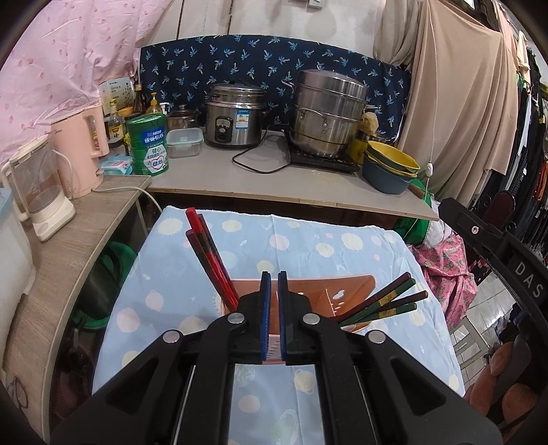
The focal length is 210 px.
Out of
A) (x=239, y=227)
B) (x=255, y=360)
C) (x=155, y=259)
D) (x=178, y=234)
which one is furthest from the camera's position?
(x=239, y=227)

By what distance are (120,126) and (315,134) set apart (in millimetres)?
793

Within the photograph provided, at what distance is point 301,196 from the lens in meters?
0.603

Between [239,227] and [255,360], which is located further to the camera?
[239,227]

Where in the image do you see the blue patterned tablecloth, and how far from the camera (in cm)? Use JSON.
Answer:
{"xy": [301, 246], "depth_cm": 47.2}

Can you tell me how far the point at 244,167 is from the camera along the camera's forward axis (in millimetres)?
695

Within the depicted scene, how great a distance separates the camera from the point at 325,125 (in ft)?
2.171

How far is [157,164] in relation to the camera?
568 millimetres

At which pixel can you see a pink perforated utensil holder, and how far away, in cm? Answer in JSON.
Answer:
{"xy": [337, 294], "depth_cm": 26.8}

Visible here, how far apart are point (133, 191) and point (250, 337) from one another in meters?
0.553

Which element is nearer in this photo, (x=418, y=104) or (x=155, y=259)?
(x=155, y=259)

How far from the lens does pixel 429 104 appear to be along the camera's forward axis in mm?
735

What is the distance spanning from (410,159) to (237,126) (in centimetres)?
72.0

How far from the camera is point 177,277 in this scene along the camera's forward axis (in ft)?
1.150

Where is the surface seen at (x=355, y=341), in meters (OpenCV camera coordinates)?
(0.031, 0.046, 0.067)

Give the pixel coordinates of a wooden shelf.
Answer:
(69,240)

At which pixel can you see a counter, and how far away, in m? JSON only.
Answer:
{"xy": [274, 181], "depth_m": 0.648}

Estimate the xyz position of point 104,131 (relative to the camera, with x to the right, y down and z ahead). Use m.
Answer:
(-0.456, -0.241, 0.387)

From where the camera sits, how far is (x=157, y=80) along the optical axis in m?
0.799

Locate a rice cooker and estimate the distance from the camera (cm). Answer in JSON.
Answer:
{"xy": [236, 116], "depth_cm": 71.0}

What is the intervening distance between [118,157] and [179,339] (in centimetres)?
78.6

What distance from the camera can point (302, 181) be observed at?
67.4cm
